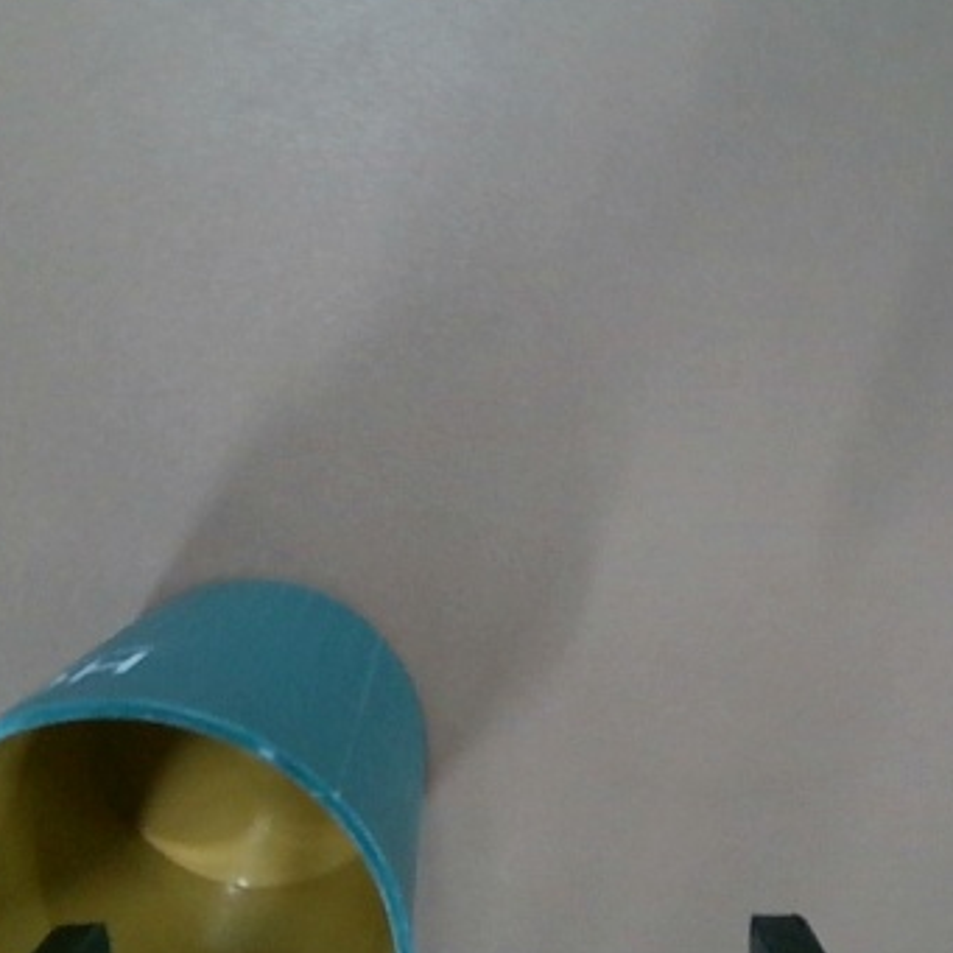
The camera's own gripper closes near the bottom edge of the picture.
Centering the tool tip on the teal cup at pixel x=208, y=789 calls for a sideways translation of 5.5 centimeters left.
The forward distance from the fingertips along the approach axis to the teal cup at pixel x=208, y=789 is 8.1 centimeters.
